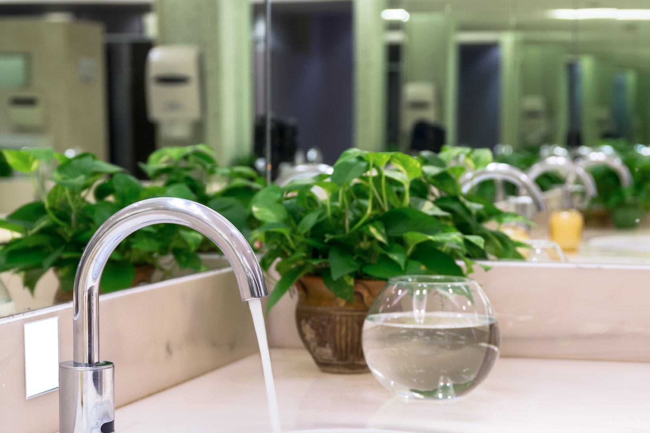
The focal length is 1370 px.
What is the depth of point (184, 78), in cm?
179.4
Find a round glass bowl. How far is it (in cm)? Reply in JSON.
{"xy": [430, 337], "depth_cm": 150.2}
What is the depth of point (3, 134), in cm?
151.8
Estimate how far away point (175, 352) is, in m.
1.625
